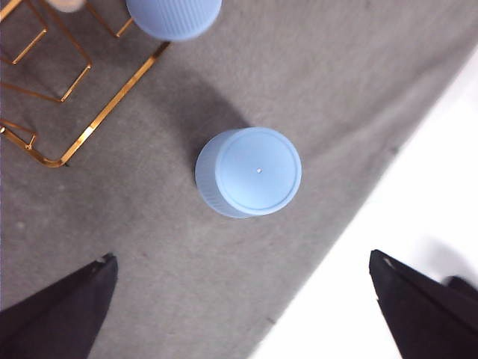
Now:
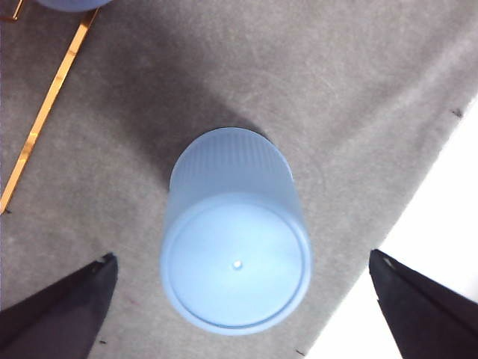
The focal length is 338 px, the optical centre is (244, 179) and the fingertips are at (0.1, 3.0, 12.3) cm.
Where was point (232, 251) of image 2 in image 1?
[257, 161]
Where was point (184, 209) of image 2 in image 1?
[232, 134]
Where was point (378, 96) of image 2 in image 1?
[343, 130]
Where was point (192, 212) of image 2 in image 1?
[236, 135]
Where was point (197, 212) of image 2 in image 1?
[239, 136]
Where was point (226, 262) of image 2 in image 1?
[253, 167]
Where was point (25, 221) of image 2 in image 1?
[78, 174]
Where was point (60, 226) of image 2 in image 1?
[103, 183]
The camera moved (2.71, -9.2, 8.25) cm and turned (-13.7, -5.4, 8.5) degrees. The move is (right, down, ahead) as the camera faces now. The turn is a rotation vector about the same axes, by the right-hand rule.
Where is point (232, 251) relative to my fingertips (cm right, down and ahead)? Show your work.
Same point in image 1: (257, 161)
Lens distortion: small
Without the rotation = (257, 161) rotated by (13.7, 5.4, -8.5) degrees = (281, 73)
Parallax in y = 73 - 251 = -178 px
Pixels from centre = 73 - 179 = -106 px
Depth = (focal length · move down - pixels from centre · move ahead) / parallax = (338 · (-9.2) - (-106) · 8.25) / (-178) = (-3109.6 - (-874.5)) / (-178) = -2235.1 / (-178) = 12.6 cm
Right of the camera = (x - centre x) · depth / focal length = (232 - 244) · 12.6 / 338 = -0.4 cm
Down from the camera = (y - centre y) · depth / focal length = (251 - 179) · 12.6 / 338 = 2.7 cm
From the fingertips = (right, down, depth) - fingertips = (-0.4, 2.7, 12.6) - (0.1, 3.0, 12.3) = (-0.5, -0.3, 0.3) cm
Between the fingers? yes
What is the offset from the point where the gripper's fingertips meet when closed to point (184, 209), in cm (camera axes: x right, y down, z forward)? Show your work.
Same point in image 1: (232, 134)
Lens distortion: small
Without the rotation = (232, 134) rotated by (13.7, 5.4, -8.5) degrees = (251, 48)
Parallax in y = 48 - 209 = -161 px
Pixels from centre = 48 - 179 = -131 px
Depth = (focal length · move down - pixels from centre · move ahead) / parallax = (338 · (-9.2) - (-131) · 8.25) / (-161) = (-3109.6 - (-1080.75)) / (-161) = -2028.85 / (-161) = 12.6 cm
Right of the camera = (x - centre x) · depth / focal length = (184 - 244) · 12.6 / 338 = -2.2 cm
Down from the camera = (y - centre y) · depth / focal length = (209 - 179) · 12.6 / 338 = 1.1 cm
From the fingertips = (right, down, depth) - fingertips = (-2.2, 1.1, 12.6) - (0.1, 3.0, 12.3) = (-2.3, -1.9, 0.3) cm
Between the fingers? maybe
